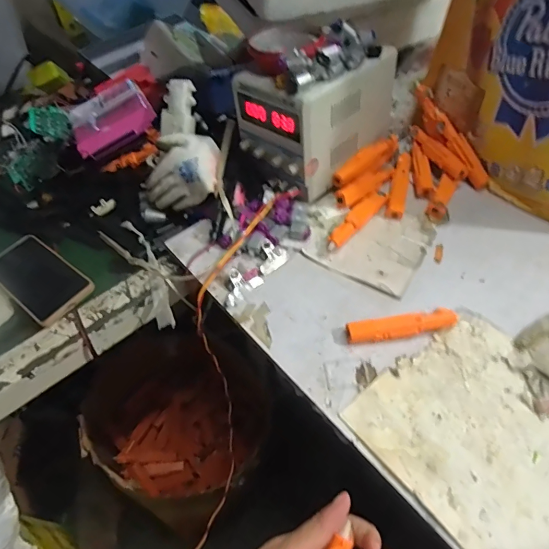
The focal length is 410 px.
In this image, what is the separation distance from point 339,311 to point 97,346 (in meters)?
0.299

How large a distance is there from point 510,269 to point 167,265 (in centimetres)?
43.8

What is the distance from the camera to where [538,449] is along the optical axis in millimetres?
390

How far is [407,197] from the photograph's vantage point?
0.592 metres

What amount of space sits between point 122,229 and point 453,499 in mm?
511

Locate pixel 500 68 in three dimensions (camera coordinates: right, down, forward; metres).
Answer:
(0.275, -0.251, 0.502)

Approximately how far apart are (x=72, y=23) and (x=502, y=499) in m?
2.626

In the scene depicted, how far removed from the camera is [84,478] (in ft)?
2.978

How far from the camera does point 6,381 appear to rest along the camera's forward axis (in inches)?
18.01

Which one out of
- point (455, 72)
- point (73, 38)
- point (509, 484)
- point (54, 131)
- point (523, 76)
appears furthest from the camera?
point (73, 38)

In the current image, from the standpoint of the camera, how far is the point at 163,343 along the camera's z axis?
2.929ft

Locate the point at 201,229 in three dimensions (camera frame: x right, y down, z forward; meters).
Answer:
(-0.099, -0.060, 0.558)

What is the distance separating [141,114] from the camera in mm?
622

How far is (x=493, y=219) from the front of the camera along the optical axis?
0.565 m

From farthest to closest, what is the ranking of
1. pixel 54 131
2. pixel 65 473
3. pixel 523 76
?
pixel 65 473
pixel 54 131
pixel 523 76

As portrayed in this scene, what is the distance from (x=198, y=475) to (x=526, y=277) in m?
0.708

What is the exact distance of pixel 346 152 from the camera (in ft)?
1.876

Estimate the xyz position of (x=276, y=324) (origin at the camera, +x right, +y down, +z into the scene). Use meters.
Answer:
(0.003, 0.057, 0.472)

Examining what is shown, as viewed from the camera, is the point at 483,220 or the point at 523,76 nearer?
the point at 523,76

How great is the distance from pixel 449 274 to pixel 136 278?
15.63 inches

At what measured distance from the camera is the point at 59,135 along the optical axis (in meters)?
0.693

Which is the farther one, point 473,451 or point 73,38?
point 73,38

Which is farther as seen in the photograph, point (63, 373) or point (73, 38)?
point (73, 38)
